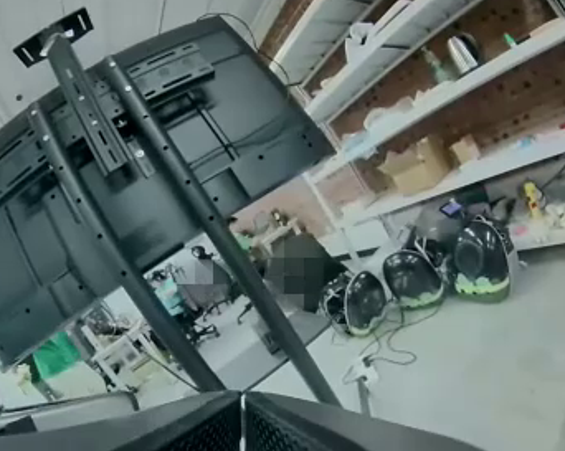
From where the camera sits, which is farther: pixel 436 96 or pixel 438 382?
pixel 436 96

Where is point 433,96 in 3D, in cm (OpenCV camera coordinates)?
(77.8, -67.4, 119.1)

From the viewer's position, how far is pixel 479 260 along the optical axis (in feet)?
3.619

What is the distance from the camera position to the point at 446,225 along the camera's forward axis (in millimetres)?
1478

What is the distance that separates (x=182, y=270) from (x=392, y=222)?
2581 millimetres

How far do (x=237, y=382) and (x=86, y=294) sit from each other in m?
0.445

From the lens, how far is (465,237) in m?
1.188

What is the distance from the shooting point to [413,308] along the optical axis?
58.23 inches

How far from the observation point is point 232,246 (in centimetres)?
52.9

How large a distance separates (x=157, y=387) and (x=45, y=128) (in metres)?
2.996

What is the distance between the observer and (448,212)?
4.168 ft

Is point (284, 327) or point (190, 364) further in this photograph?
point (284, 327)

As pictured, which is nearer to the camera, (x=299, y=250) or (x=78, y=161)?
(x=78, y=161)

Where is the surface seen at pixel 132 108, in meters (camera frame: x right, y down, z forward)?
(-0.328, -0.282, 0.502)

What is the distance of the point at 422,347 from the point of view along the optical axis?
1130mm

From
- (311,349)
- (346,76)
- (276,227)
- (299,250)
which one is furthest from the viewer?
(276,227)

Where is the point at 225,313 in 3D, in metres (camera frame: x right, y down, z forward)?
(-0.863, 1.336, 3.617)

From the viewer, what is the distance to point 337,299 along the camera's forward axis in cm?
157.6

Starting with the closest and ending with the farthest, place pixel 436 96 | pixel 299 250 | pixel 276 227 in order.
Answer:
pixel 436 96
pixel 299 250
pixel 276 227

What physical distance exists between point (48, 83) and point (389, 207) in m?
2.804

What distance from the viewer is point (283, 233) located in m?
3.196

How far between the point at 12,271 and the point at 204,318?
10.819ft

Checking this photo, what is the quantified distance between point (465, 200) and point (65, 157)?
2.141 meters
